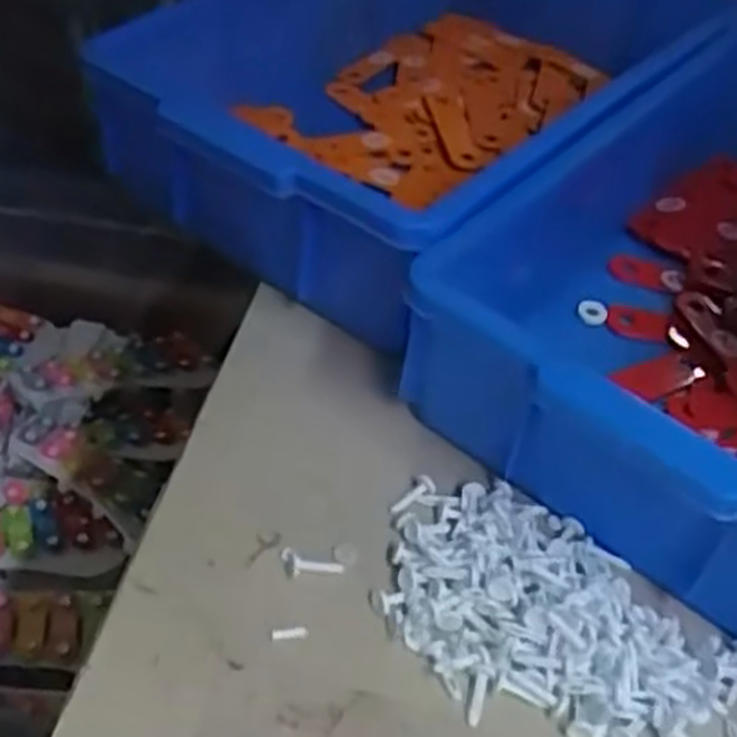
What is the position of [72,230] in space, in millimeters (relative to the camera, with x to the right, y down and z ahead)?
(-343, -160, 1078)

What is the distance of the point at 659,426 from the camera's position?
36.5 cm

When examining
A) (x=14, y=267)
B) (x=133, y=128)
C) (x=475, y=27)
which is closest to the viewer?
(x=133, y=128)

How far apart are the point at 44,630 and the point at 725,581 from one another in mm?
636

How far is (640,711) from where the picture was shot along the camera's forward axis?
37.2 centimetres

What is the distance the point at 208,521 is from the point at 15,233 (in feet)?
2.63

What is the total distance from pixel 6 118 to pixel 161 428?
1.326 ft

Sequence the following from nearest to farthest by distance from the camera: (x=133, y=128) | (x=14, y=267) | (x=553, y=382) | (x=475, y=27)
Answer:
(x=553, y=382), (x=133, y=128), (x=475, y=27), (x=14, y=267)

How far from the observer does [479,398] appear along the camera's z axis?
42.9cm

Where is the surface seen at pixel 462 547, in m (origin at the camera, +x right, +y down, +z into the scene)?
(0.041, 0.079, 0.415)

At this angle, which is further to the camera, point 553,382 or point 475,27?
point 475,27

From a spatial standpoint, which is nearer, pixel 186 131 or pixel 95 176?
pixel 186 131

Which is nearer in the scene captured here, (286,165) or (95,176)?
(286,165)

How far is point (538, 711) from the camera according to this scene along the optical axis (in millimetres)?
373

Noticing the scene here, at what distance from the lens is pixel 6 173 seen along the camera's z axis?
1.07m

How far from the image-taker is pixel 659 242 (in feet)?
1.92

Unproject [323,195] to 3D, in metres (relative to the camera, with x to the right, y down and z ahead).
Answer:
(-0.021, -0.080, 0.435)

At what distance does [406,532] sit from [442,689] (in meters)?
0.07

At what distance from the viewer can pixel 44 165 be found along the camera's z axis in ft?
3.53

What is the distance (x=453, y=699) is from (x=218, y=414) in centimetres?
17.5

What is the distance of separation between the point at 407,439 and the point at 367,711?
5.45 inches

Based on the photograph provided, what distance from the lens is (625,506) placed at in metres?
0.40

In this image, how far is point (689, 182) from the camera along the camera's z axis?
0.63 m
